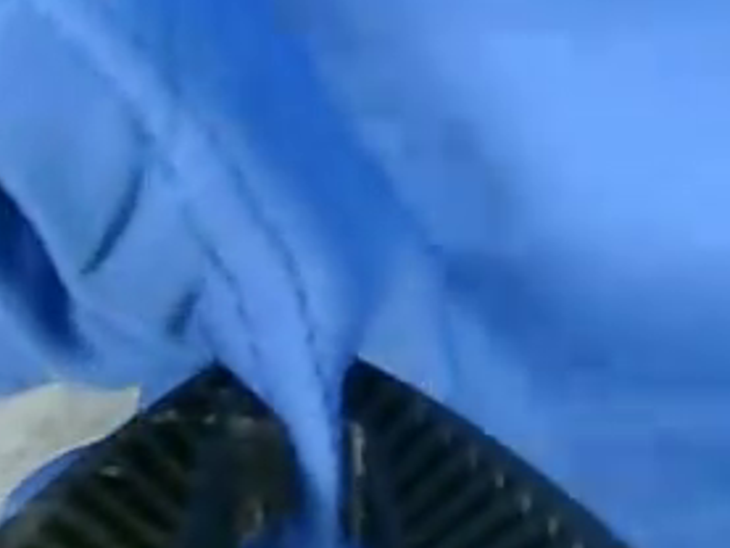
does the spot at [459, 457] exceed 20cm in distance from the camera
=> no
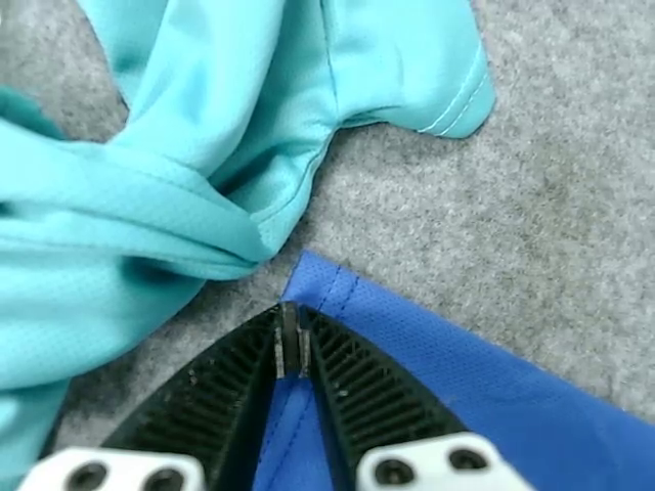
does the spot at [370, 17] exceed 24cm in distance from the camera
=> no
